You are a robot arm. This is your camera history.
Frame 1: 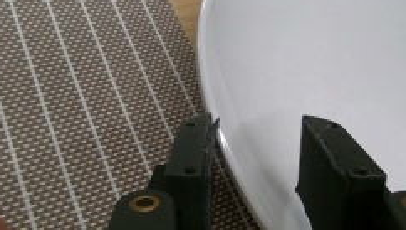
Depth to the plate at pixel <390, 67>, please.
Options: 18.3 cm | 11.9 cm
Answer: 18.3 cm
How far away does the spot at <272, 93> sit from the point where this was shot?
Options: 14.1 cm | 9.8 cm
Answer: 14.1 cm
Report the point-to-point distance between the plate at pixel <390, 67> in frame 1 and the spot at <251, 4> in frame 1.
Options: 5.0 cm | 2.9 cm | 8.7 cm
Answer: 8.7 cm
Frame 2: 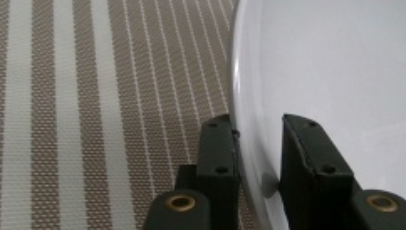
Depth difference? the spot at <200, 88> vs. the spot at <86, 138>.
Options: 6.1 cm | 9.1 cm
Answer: 6.1 cm
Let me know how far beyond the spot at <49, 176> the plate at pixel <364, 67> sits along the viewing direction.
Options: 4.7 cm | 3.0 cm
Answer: 3.0 cm
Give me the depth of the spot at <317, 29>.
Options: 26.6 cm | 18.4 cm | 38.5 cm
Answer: 18.4 cm
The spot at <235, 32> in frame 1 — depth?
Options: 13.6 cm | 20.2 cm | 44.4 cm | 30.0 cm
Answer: 13.6 cm
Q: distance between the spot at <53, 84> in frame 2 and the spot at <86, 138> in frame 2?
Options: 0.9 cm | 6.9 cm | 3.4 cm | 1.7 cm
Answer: 3.4 cm
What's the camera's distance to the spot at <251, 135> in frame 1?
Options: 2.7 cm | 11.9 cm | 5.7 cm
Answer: 11.9 cm
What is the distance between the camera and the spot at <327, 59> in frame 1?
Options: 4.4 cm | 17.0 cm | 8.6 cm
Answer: 17.0 cm
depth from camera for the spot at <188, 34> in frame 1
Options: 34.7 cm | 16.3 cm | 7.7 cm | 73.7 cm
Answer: 16.3 cm
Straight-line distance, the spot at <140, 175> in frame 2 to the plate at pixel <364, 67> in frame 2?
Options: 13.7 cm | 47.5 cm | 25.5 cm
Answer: 13.7 cm
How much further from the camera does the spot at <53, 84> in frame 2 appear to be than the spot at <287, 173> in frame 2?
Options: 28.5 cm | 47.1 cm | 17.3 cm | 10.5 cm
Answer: 10.5 cm
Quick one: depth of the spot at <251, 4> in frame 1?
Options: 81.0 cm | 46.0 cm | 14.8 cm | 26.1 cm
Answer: 14.8 cm
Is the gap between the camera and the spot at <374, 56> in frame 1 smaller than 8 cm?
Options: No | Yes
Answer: No
